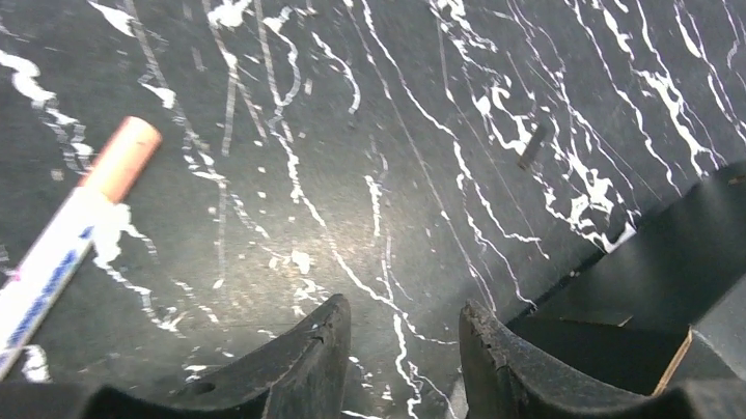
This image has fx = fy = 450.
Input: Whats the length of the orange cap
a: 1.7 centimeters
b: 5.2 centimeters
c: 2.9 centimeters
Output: c
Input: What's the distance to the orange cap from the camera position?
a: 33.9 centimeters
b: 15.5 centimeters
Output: b
